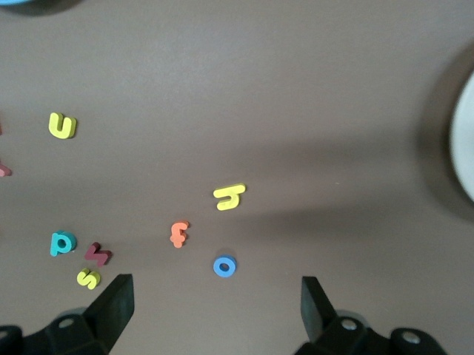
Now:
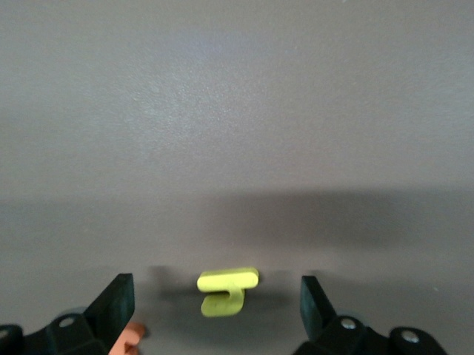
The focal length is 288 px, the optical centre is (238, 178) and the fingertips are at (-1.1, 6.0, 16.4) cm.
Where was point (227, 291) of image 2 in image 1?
[230, 196]
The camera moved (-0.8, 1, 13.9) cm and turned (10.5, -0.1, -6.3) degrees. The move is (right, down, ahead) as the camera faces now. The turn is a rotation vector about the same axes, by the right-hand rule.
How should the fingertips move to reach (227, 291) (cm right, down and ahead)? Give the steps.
In image 1: (230, 196)
Lens distortion: small
With the camera's turn undone = (230, 196) rotated by (-10.5, 0.1, 6.3) degrees = (225, 249)
Parallax in y = 249 - 291 = -42 px
Pixels from centre = 249 - 178 = 71 px
Depth = (focal length · move down - pixels from centre · move ahead) / parallax = (288 · 1 - 71 · 13.9) / (-42) = (288 - 986.9) / (-42) = -698.9 / (-42) = 16.6 cm
Right of the camera = (x - centre x) · depth / focal length = (227 - 238) · 16.6 / 288 = -0.6 cm
Down from the camera = (y - centre y) · depth / focal length = (291 - 178) · 16.6 / 288 = 6.5 cm
Offset = (right, down, depth) - fingertips = (-0.6, 6.5, 16.6) - (-1.1, 6.0, 16.4) = (0.5, 0.5, 0.2) cm
Between the fingers? yes
